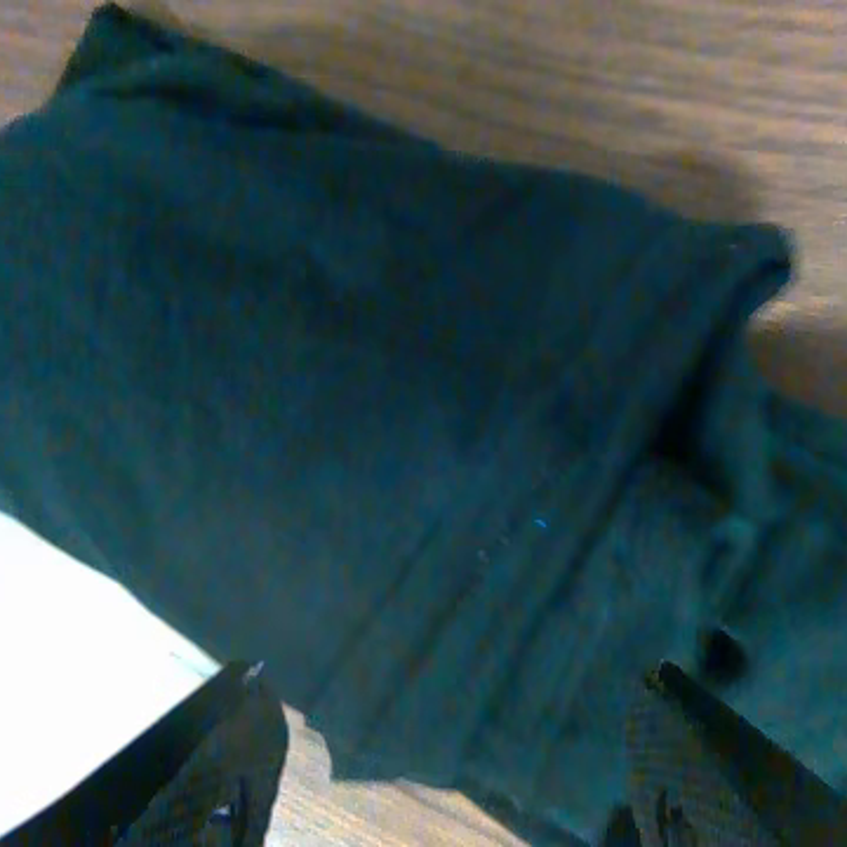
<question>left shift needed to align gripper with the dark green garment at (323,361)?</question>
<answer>yes</answer>
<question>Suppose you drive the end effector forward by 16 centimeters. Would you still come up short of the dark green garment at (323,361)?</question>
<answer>no</answer>
